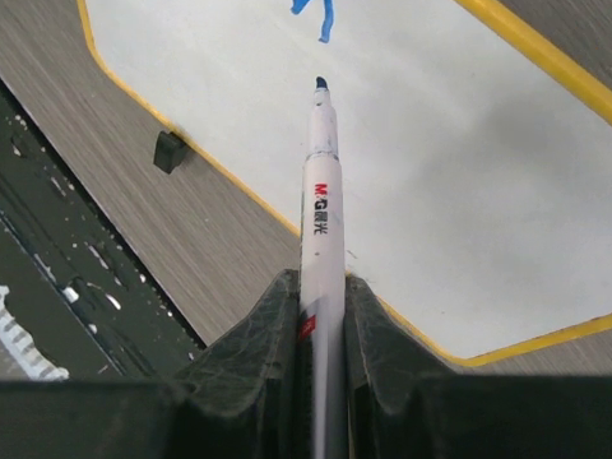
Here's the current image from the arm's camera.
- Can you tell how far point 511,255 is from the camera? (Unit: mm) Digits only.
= 229
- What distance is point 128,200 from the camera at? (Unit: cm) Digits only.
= 38.7
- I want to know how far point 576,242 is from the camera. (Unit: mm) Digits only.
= 200
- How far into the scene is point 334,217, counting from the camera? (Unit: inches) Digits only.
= 5.1
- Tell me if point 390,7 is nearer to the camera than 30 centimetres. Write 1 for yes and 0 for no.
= 1
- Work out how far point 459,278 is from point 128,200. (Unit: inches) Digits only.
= 9.3
